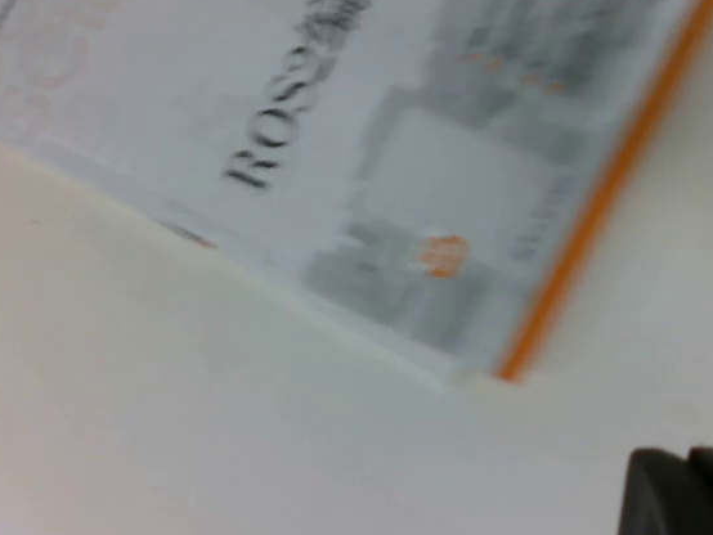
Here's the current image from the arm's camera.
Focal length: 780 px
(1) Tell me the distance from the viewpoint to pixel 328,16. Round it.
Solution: 27 cm
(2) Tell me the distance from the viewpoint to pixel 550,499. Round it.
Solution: 26 cm
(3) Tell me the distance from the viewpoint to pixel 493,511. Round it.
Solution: 26 cm
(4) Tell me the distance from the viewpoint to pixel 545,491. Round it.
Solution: 26 cm
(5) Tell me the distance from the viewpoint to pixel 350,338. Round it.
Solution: 28 cm
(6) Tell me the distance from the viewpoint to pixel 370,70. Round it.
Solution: 27 cm
